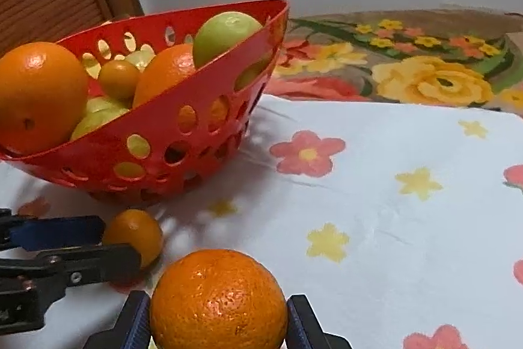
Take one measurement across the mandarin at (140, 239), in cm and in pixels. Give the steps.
Real size ≈ 3.4 cm
Edge pixels: (112, 219), (160, 253)
Size in the image = √((160 - 112)² + (253 - 219)²) = 59 px
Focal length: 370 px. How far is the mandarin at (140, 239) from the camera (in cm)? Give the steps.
Distance = focal length × real size / size in the image = 370 × 3.4 / 59 = 21.3 cm
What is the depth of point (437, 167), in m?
0.21
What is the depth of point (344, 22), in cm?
110.4
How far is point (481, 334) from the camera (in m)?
0.13
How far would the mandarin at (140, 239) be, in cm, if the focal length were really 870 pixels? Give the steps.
Distance = focal length × real size / size in the image = 870 × 3.4 / 59 = 50.1 cm
